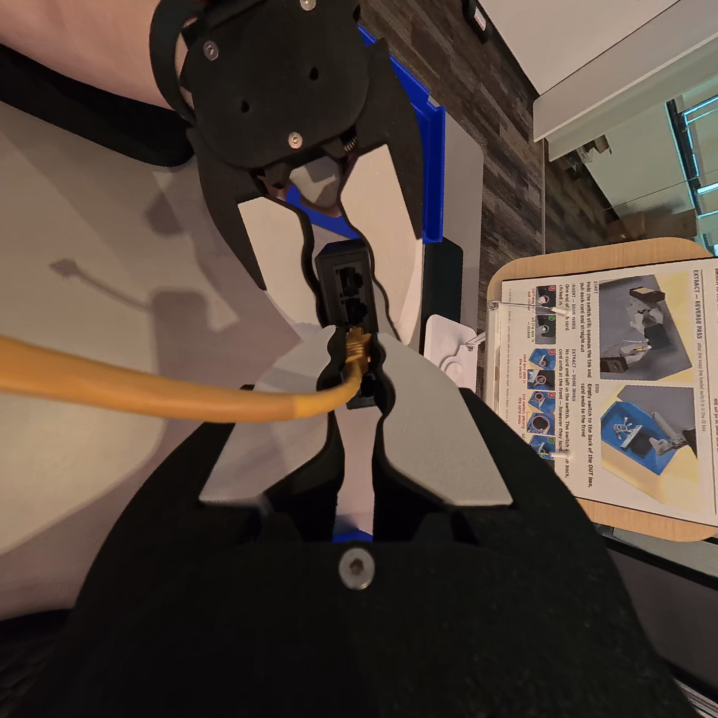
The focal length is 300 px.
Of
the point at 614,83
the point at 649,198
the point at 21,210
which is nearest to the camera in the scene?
the point at 21,210

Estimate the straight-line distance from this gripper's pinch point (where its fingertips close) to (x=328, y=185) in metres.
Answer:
0.08

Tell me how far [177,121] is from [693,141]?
5.03m

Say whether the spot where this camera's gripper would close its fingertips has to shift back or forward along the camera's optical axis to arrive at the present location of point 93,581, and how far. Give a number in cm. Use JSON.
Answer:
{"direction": "back", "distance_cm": 9.3}

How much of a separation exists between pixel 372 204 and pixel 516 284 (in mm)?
374

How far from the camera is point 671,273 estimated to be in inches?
13.77

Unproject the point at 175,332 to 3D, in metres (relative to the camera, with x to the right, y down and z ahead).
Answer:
(-0.190, -0.028, 0.313)

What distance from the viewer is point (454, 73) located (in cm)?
199.6

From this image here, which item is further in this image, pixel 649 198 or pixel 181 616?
pixel 649 198

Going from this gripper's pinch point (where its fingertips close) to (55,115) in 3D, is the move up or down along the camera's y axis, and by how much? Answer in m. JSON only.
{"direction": "up", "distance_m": 0.199}

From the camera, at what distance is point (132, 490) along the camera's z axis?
0.28 metres

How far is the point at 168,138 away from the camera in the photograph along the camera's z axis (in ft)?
0.99

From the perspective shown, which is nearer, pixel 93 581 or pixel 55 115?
pixel 93 581

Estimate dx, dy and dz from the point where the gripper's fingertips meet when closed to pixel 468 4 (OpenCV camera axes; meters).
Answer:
(0.743, -2.403, 1.909)

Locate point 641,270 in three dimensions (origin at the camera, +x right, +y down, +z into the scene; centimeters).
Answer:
(34.2, -10.7, 36.4)

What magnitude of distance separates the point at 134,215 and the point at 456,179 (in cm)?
59.2

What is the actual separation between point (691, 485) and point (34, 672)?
0.61 metres

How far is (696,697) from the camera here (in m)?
0.71

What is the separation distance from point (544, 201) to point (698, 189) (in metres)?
2.75

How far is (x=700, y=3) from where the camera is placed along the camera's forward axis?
1.96m

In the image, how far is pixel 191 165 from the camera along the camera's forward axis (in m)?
0.33

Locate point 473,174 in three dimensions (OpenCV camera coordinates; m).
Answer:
(0.258, -0.415, 0.677)

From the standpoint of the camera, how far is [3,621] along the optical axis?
0.23m

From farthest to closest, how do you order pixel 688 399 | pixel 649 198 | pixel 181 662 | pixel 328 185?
pixel 649 198, pixel 688 399, pixel 328 185, pixel 181 662

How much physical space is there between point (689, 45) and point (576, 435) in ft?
10.84

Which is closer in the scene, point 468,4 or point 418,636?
point 418,636

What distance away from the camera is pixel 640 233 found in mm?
3945
